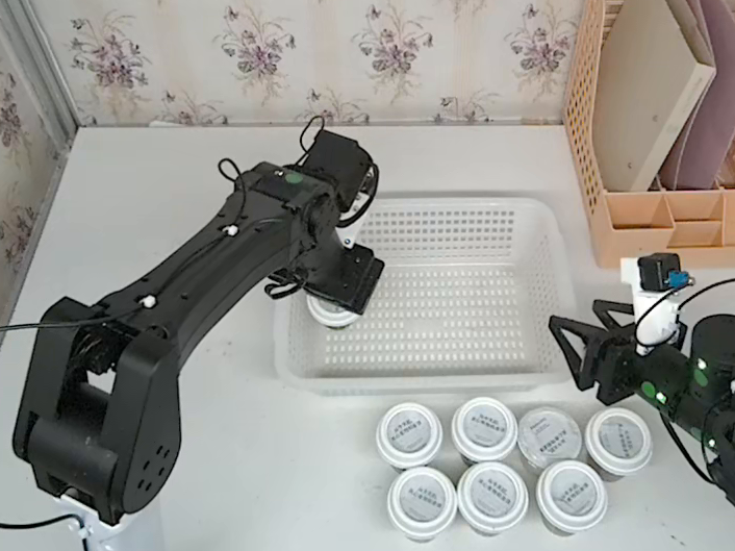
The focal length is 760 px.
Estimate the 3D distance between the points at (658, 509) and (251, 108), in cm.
82.4
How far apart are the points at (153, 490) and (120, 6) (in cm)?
80.1
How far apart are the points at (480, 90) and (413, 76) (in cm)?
11.2
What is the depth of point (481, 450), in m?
0.821
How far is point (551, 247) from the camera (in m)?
0.973
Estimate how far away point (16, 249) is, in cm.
111.4
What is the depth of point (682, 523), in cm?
84.1
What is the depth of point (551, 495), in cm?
78.8
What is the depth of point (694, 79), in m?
0.887
